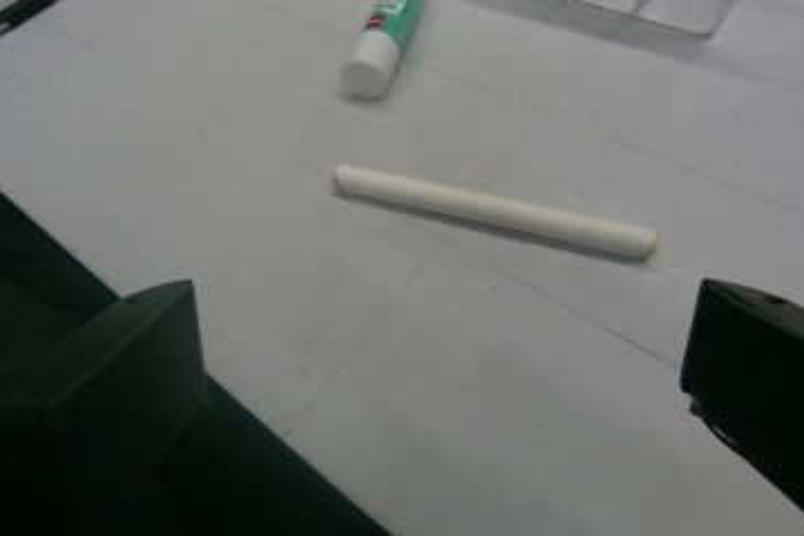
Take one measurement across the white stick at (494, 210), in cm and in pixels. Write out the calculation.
Real size ≈ 14.4 cm
Edges: (336, 175), (652, 245)
Size in pixels = √((652 − 336)² + (245 − 175)²) = 324 px
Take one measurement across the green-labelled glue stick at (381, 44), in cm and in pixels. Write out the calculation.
Real size ≈ 2.3 cm
Edges: (362, 36), (401, 53)
Size in pixels = √((401 − 362)² + (53 − 36)²) = 43 px
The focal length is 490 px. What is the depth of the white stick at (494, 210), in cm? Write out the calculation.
Depth = focal length × real size ÷ size in pixels = 490 × 14.4 ÷ 324 = 21.8 cm
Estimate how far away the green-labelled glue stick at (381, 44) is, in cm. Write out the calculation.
Depth = focal length × real size ÷ size in pixels = 490 × 2.3 ÷ 43 = 26.2 cm
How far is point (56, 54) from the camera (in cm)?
33.7
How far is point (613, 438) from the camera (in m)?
0.175
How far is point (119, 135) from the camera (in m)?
0.288
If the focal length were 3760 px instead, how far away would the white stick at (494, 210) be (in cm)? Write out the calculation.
Depth = focal length × real size ÷ size in pixels = 3760 × 14.4 ÷ 324 = 167.1 cm
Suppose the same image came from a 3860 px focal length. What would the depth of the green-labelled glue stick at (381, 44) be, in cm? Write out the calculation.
Depth = focal length × real size ÷ size in pixels = 3860 × 2.3 ÷ 43 = 206.5 cm
